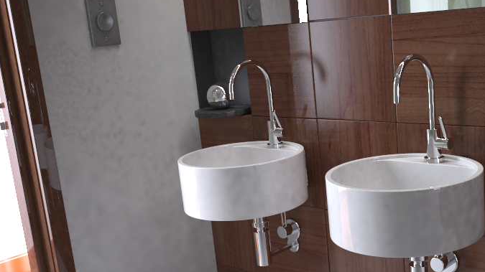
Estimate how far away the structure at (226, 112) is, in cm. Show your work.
Endpoints: (195, 114), (251, 108)
True size ≈ 21.5 cm
Size in pixels = √((251 − 195)² + (114 − 108)²) = 56 px
Focal length ≈ 640 px
Distance from the camera = focal length × true size ÷ size in pixels = 640 × 21.5 ÷ 56 = 245.7 cm
